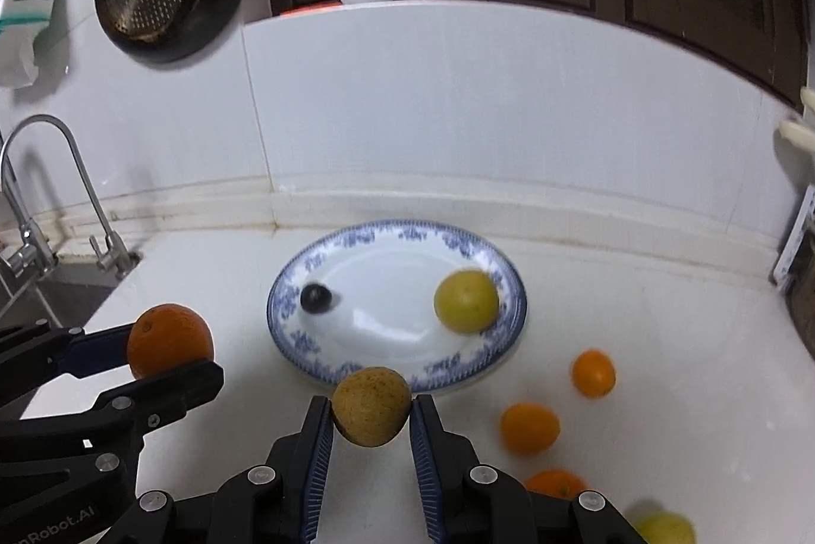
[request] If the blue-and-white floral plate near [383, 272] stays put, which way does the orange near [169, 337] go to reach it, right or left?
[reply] Right
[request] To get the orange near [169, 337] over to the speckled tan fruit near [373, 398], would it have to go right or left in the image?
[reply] Right
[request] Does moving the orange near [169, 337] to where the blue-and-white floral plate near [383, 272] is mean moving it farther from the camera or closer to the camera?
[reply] Farther
